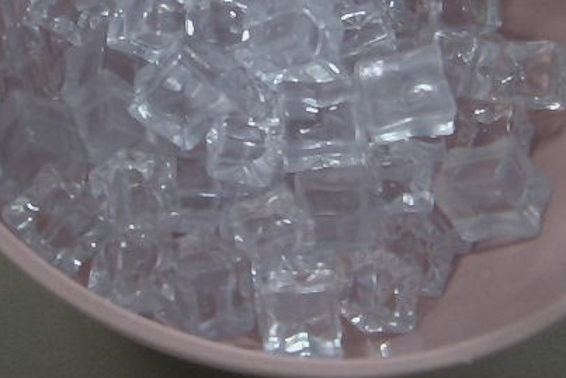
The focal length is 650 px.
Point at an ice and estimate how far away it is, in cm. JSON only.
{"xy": [490, 190], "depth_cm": 18.6}
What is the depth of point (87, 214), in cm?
16.9
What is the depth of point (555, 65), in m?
0.20
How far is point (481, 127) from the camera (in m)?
0.20
